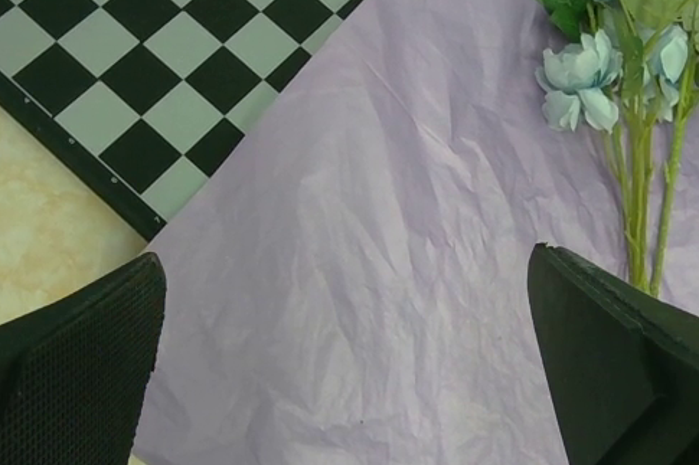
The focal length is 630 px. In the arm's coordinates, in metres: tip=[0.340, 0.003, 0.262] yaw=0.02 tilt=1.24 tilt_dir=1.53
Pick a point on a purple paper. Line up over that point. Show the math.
Purple paper: at (350, 405)
Where the gripper would land: (286, 353)
Gap right in the picture ≈ 0.038 m
Gap up in the picture ≈ -0.028 m
Picture right, in the arm's axes = (cos(yaw), sin(yaw)) = (cos(0.02), sin(0.02)) = (1.000, 0.020)
Picture up, in the arm's axes = (-sin(yaw), cos(yaw)) = (-0.020, 1.000)
Move = gap right * picture right + gap up * picture up = 0.038 * (1.000, 0.020) + (-0.028) * (-0.020, 1.000) = (0.039, -0.027) m
Target = tip + move = (0.340, 0.003) + (0.039, -0.027) = (0.379, -0.024) m
Distance to move = sqrt(0.039^2 + (-0.027)^2) = 0.047 m
Lined up already (within 0.02 m)? 0.047 >= 0.02, so no
